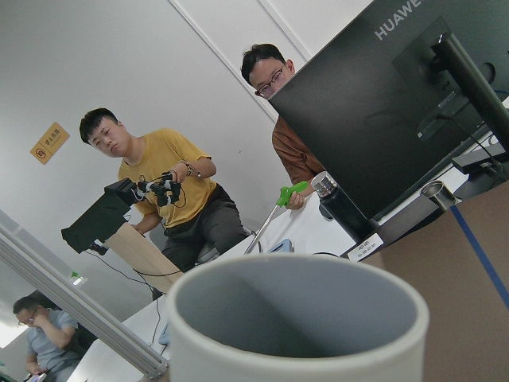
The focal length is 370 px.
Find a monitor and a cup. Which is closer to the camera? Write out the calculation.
Monitor: at (371, 103), depth ≈ 66.8 cm
Cup: at (274, 317), depth ≈ 15.8 cm
Compare the depths: 15.8 < 66.8
Closer: cup
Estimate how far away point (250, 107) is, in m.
2.58
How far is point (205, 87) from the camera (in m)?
2.55
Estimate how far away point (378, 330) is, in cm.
13.7
